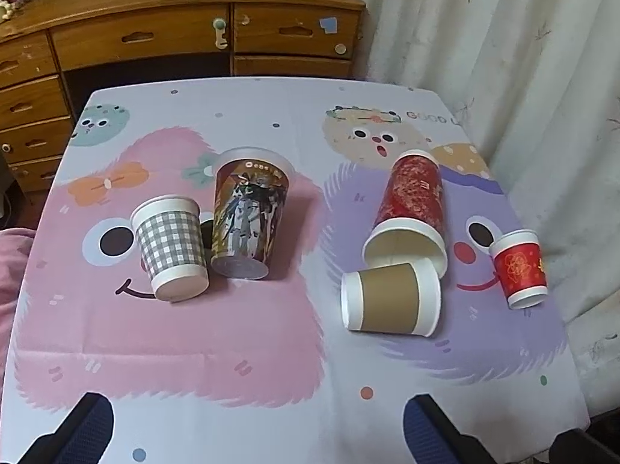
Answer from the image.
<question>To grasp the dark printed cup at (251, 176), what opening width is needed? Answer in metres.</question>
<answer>About 0.066 metres.</answer>
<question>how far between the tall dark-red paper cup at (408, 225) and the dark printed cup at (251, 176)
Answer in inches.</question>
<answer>About 6.3 inches.</answer>
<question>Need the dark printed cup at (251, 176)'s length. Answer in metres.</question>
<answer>About 0.135 metres.</answer>
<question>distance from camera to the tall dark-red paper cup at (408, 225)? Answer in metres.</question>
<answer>About 0.331 metres.</answer>
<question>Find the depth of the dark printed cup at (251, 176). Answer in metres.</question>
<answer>About 0.359 metres.</answer>
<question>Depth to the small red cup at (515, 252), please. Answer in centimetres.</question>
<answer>About 36.5 centimetres.</answer>
